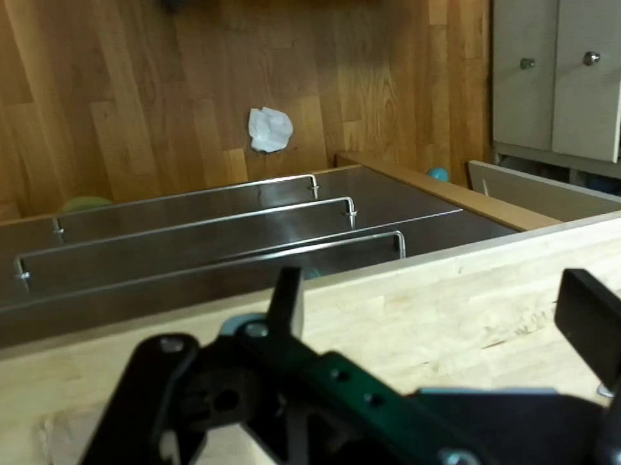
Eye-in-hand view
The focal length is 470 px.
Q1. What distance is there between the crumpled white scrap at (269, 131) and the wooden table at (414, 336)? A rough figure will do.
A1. 868mm

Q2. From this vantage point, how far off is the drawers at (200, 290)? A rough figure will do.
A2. 511mm

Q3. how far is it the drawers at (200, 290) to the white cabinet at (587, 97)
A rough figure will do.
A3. 970mm

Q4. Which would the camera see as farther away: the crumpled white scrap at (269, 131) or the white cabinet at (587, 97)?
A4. The crumpled white scrap

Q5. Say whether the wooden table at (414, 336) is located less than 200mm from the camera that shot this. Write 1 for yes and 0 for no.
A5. 0

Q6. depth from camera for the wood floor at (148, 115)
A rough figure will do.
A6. 1196mm

